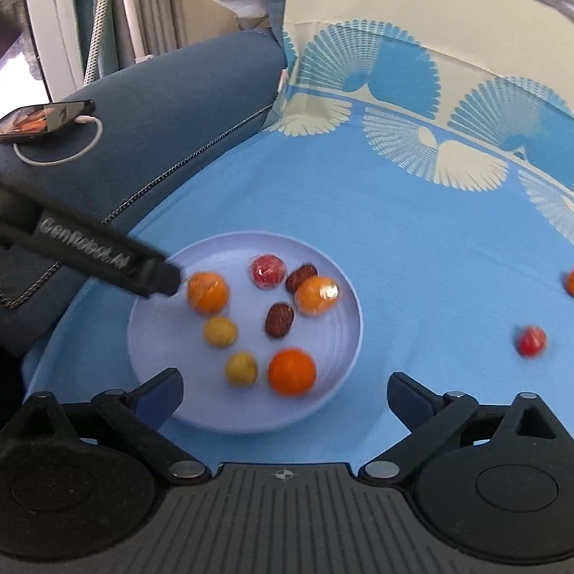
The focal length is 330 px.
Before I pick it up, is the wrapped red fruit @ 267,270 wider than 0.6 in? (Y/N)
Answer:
Y
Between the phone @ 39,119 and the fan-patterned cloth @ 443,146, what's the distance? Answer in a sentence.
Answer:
The actual distance between the phone @ 39,119 and the fan-patterned cloth @ 443,146 is close to 22.9 in.
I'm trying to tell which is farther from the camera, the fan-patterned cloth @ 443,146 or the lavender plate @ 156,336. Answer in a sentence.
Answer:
Of the fan-patterned cloth @ 443,146 and the lavender plate @ 156,336, the more distant from the viewpoint is the fan-patterned cloth.
